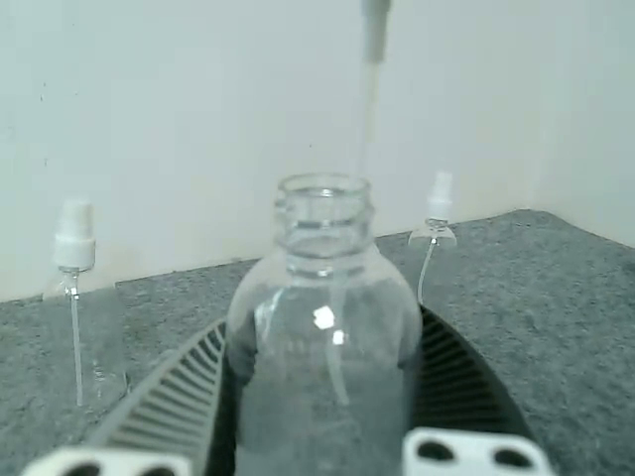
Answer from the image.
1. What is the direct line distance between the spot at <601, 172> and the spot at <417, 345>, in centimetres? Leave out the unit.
67.1
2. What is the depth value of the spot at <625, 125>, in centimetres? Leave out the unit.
60.7
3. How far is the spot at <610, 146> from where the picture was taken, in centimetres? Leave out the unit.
62.7
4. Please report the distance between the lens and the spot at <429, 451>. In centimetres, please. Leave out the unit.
7.3
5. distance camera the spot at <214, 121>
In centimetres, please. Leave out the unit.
44.7
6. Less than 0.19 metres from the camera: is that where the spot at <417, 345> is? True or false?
true
